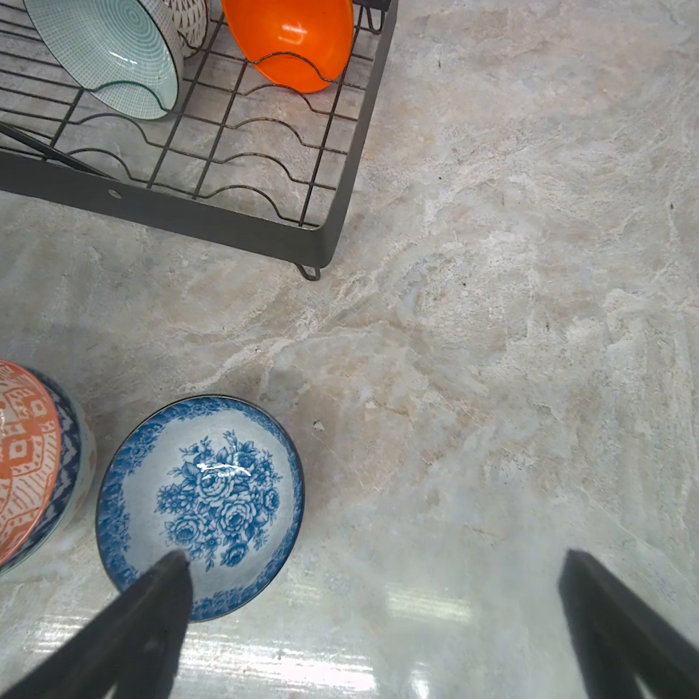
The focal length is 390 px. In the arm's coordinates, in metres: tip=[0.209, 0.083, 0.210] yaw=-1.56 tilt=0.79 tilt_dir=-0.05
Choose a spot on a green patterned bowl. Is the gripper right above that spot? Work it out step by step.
Green patterned bowl: pixel (113, 42)
Going straight down, the gripper lands at: (357, 517)
Error right in the picture ≈ -0.210 m
Error up in the picture ≈ 0.357 m
Picture right, in the arm's axes = (cos(yaw), sin(yaw)) = (cos(-1.56), sin(-1.56)) = (0.011, -1.000)
Picture up, in the arm's axes = (-sin(yaw), cos(yaw)) = (1.000, 0.011)
Move = error right · picture right + error up · picture up = -0.210 · (0.011, -1.000) + 0.357 · (1.000, 0.011) = (0.355, 0.214) m
Target = tip + move = (0.209, 0.083) + (0.355, 0.214) = (0.564, 0.297) m
Length of the move = √(0.355² + 0.214²) = 0.415 m
Lined up (within 0.02 m)? 0.415 ≥ 0.02, so no
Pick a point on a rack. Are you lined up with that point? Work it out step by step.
Rack: pixel (238, 173)
Going straight down, the gripper lands at: (357, 517)
Error right in the picture ≈ -0.110 m
Error up in the picture ≈ 0.272 m
Picture right, in the arm's axes = (cos(yaw), sin(yaw)) = (cos(-1.56), sin(-1.56)) = (0.011, -1.000)
Picture up, in the arm's axes = (-sin(yaw), cos(yaw)) = (1.000, 0.011)
Move = error right · picture right + error up · picture up = -0.110 · (0.011, -1.000) + 0.272 · (1.000, 0.011) = (0.271, 0.113) m
Target = tip + move = (0.209, 0.083) + (0.271, 0.113) = (0.480, 0.196) m
Length of the move = √(0.271² + 0.113²) = 0.294 m
Lined up (within 0.02 m)? 0.294 ≥ 0.02, so no
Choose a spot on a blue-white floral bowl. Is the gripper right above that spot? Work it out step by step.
Blue-white floral bowl: pixel (203, 479)
Going straight down, the gripper lands at: (357, 517)
Error right in the picture ≈ -0.108 m
Error up in the picture ≈ 0.026 m
Picture right, in the arm's axes = (cos(yaw), sin(yaw)) = (cos(-1.56), sin(-1.56)) = (0.011, -1.000)
Picture up, in the arm's axes = (-sin(yaw), cos(yaw)) = (1.000, 0.011)
Move = error right · picture right + error up · picture up = -0.108 · (0.011, -1.000) + 0.026 · (1.000, 0.011) = (0.025, 0.108) m
Target = tip + move = (0.209, 0.083) + (0.025, 0.108) = (0.234, 0.191) m
Length of the move = √(0.025² + 0.108²) = 0.111 m
Lined up (within 0.02 m)? 0.111 ≥ 0.02, so no
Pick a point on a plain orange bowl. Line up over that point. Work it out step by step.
Plain orange bowl: pixel (308, 27)
Going straight down, the gripper lands at: (357, 517)
Error right in the picture ≈ -0.048 m
Error up in the picture ≈ 0.380 m
Picture right, in the arm's axes = (cos(yaw), sin(yaw)) = (cos(-1.56), sin(-1.56)) = (0.011, -1.000)
Picture up, in the arm's axes = (-sin(yaw), cos(yaw)) = (1.000, 0.011)
Move = error right · picture right + error up · picture up = -0.048 · (0.011, -1.000) + 0.380 · (1.000, 0.011) = (0.379, 0.052) m
Target = tip + move = (0.209, 0.083) + (0.379, 0.052) = (0.588, 0.135) m
Length of the move = √(0.379² + 0.052²) = 0.383 m
Already lined up (within 0.02 m)? 0.383 ≥ 0.02, so no
